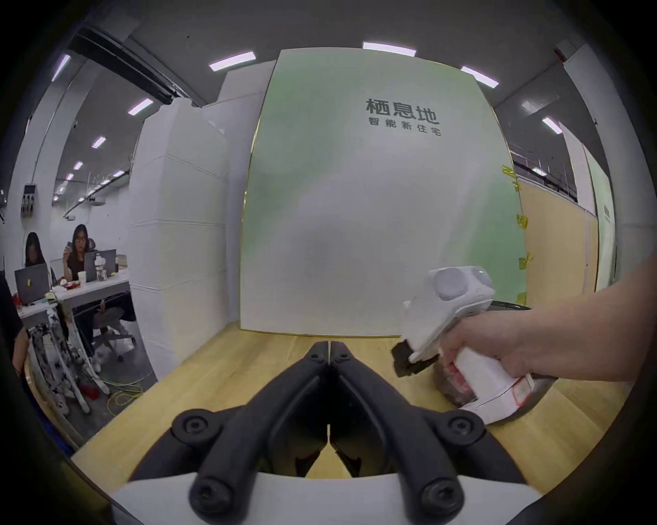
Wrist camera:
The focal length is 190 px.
how far away is the spot at pixel 213,242 from the camera in this shot
Answer in centimetres. Use a full sentence.
Answer:
The spot at pixel 213,242 has a depth from the camera of 53.4 cm.
Tell me how far into the scene the spot at pixel 203,201 sits, measured from the camera. Answer in centimetres. Use a full sentence.
Answer:
In camera coordinates, the spot at pixel 203,201 has a depth of 46.7 cm.
Tell me the distance from the viewpoint to the spot at pixel 405,202. Answer in centimetres. Use a full sentence.
Answer:
Looking through the camera, the spot at pixel 405,202 is about 58.2 cm away.
Distance of the spot at pixel 321,120 relative to the spot at pixel 365,310? Answer in centimetres. Use a full sentence.
Answer:
A straight line from the spot at pixel 365,310 to the spot at pixel 321,120 would be 68.5 cm long.
